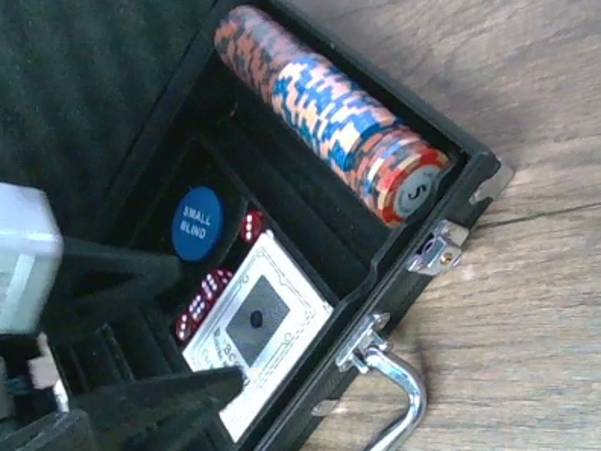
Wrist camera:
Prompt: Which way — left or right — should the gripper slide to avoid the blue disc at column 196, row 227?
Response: Right

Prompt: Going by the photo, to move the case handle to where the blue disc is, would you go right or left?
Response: Left

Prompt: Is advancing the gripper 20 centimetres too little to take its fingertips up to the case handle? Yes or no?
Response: No

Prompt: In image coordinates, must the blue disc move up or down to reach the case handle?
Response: Down

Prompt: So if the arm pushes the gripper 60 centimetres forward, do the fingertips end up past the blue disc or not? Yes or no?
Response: Yes

